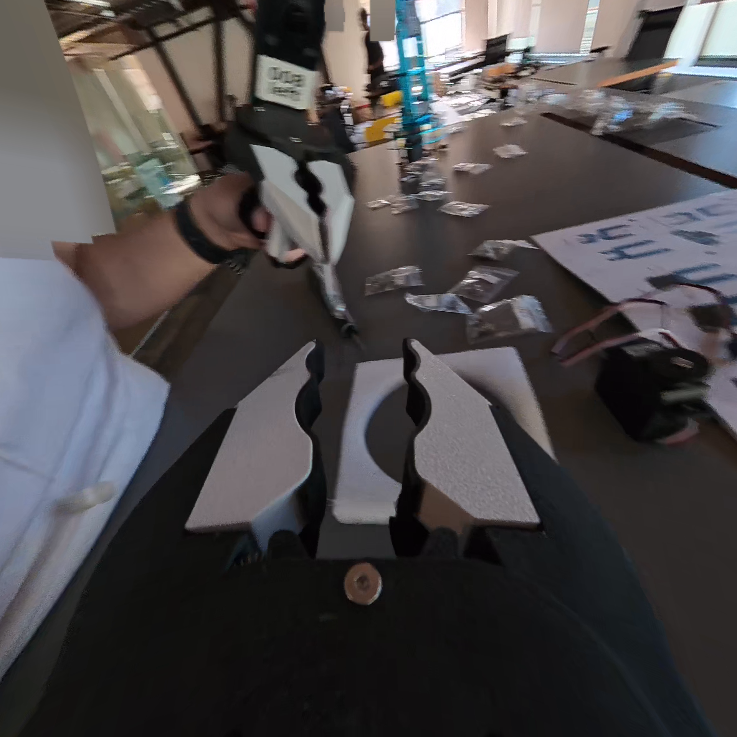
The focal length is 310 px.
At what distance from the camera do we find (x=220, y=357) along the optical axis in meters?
0.316

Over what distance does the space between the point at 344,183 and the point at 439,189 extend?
363 mm

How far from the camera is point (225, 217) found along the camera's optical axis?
26.5cm

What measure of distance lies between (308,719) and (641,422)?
7.58 inches

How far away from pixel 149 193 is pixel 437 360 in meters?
3.938

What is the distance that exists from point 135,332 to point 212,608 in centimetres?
322.4

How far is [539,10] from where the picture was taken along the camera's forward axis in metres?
4.932

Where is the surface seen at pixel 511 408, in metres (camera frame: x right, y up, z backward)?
(0.089, -0.025, -0.193)

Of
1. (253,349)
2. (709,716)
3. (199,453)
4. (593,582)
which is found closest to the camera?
(593,582)

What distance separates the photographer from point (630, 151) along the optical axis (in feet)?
1.462

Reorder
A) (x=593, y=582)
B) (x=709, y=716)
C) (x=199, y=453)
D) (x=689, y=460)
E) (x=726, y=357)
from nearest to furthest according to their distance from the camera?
(x=593, y=582), (x=199, y=453), (x=709, y=716), (x=689, y=460), (x=726, y=357)

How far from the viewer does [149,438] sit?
25.2 cm

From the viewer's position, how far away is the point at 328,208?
0.643 feet

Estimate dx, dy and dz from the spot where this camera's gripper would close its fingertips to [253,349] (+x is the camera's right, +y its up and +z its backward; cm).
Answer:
(-11.4, 0.6, -15.9)

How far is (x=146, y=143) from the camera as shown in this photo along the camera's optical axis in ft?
9.952

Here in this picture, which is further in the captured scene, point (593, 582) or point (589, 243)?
point (589, 243)

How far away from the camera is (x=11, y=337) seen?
17.8cm

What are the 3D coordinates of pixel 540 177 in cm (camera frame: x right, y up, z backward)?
(25.4, 28.2, -45.6)

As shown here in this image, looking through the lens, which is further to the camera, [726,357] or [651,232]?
[651,232]

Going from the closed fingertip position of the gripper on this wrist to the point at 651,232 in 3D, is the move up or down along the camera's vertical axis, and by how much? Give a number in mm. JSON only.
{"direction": "up", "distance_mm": 117}

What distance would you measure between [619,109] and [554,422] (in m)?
0.673

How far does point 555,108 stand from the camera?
0.710 m

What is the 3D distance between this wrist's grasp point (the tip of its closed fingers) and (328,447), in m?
0.091

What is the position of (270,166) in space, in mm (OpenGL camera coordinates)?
(-63, 130, -199)

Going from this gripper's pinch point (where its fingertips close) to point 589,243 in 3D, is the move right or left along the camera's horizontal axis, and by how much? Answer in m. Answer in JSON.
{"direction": "right", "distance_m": 0.220}

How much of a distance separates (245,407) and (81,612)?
0.052 metres

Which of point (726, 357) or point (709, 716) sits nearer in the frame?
point (709, 716)
